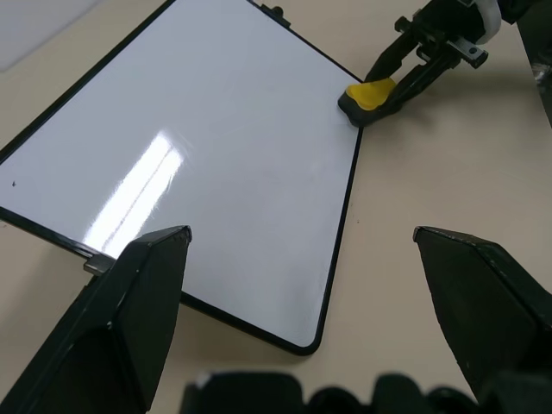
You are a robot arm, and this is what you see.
Which is further off, the spot at column 247, row 188 or the spot at column 459, row 299?
(1) the spot at column 247, row 188
(2) the spot at column 459, row 299
Answer:
1
Compare the depth of the spot at column 154, row 364 and the spot at column 392, row 93; which is closer to the camera?
(1) the spot at column 392, row 93
(2) the spot at column 154, row 364
Answer:
2
What's the distance to the spot at column 140, row 218 from the camera position?
(1) 17.6 cm
(2) 31.8 cm
Answer:
1
Quick one: the spot at column 545, row 140 nearer the lens than the spot at column 144, row 268?
(1) Yes
(2) No
Answer:
2
